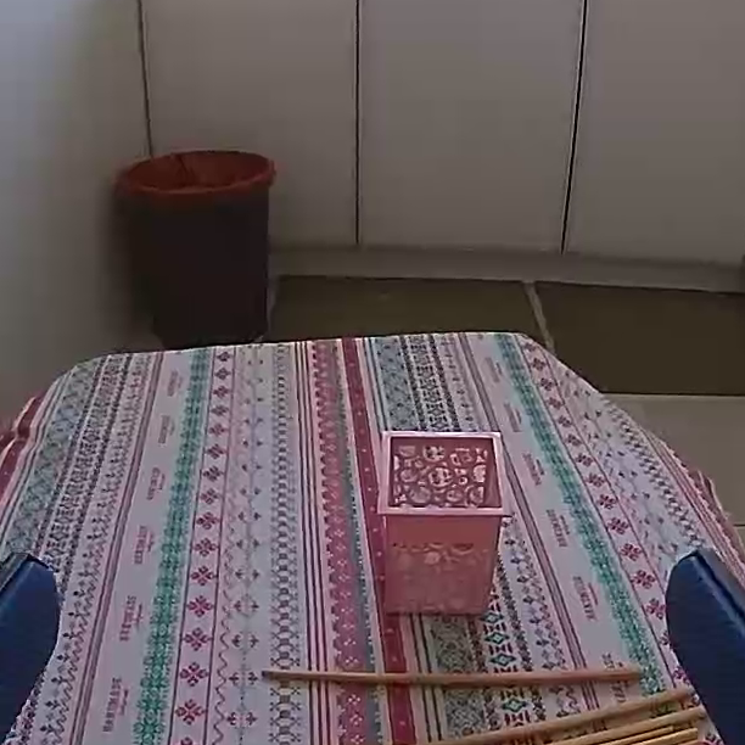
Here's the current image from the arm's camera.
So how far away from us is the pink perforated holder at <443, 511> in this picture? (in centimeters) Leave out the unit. 42.5
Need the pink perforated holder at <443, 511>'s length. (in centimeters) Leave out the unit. 12.0
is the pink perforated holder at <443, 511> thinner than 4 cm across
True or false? false
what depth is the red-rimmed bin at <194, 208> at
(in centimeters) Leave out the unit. 113.3
